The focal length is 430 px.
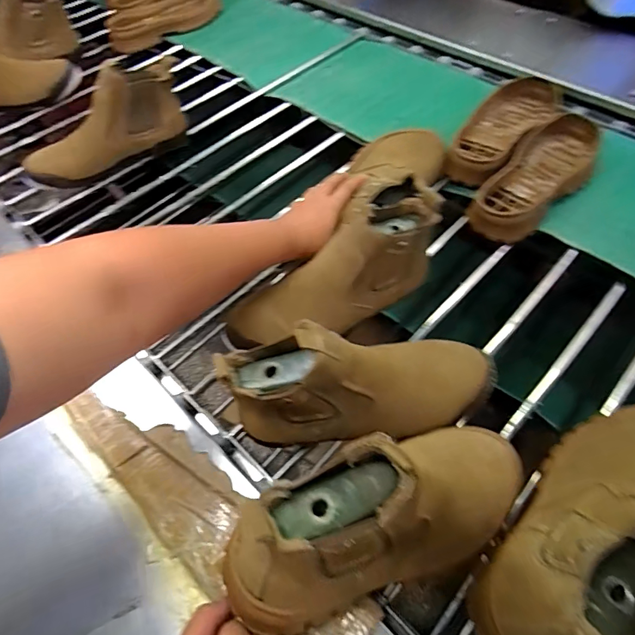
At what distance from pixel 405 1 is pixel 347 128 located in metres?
0.53

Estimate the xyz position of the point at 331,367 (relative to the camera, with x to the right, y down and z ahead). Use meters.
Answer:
(0.012, 0.043, 0.367)

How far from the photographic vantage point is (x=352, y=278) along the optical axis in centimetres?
48.0

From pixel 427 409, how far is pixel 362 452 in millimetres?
154

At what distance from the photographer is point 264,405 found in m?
0.42

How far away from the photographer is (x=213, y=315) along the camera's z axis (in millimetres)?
572

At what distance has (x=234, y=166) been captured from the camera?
2.491 ft

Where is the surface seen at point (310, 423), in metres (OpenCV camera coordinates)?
(-0.007, 0.103, 0.424)

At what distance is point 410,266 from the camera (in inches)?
20.07

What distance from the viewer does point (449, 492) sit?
35.0cm

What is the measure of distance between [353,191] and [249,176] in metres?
0.27

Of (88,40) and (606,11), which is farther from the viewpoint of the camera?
(88,40)

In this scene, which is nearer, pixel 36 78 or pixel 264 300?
pixel 264 300

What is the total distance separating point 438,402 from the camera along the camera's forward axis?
0.42m

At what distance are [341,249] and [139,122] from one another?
0.47 metres

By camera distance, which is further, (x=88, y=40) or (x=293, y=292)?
(x=88, y=40)

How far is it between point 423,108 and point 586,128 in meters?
0.28

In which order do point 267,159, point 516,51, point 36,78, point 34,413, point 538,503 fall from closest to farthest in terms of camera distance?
point 34,413 < point 538,503 < point 267,159 < point 36,78 < point 516,51

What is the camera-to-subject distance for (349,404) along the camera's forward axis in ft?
1.33

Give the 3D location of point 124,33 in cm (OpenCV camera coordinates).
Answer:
(-44.4, -65.5, 100.4)

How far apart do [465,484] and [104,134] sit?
28.05 inches

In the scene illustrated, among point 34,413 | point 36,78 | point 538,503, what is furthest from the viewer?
point 36,78

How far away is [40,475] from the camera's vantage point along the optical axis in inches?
16.76
